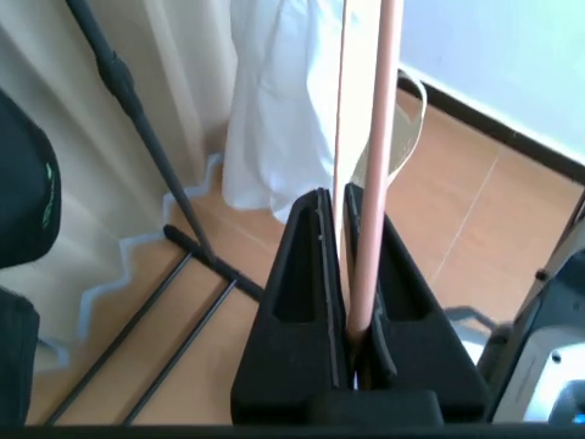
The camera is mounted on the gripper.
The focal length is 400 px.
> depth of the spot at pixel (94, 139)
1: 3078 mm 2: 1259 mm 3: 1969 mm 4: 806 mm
4
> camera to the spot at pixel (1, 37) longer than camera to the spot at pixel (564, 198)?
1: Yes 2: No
2
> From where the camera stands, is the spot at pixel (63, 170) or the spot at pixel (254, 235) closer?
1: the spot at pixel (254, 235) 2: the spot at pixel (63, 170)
2
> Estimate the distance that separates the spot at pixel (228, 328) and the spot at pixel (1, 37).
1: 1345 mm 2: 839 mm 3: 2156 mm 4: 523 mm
2
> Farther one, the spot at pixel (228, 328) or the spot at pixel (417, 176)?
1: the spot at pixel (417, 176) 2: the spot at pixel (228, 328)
1
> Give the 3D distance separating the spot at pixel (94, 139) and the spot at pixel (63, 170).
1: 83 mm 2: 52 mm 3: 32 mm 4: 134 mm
1
